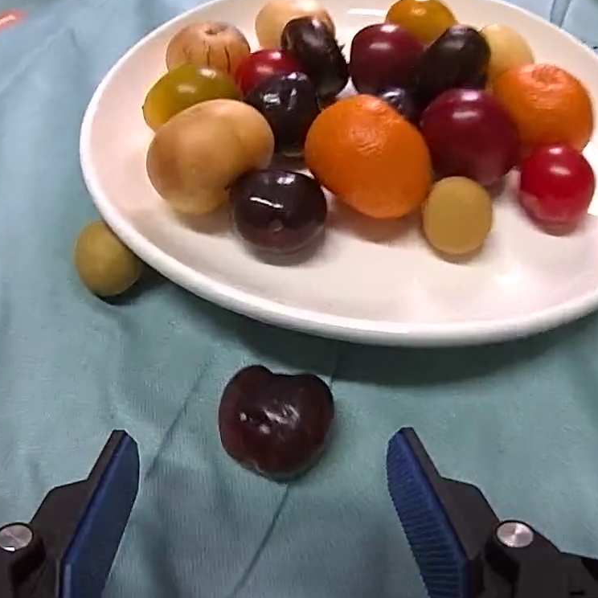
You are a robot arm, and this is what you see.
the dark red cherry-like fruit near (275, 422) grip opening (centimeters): 3.1
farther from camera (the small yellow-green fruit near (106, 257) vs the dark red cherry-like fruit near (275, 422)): small yellow-green fruit
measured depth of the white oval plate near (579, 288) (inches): 5.0
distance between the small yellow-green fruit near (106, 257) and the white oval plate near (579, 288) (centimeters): 15.3
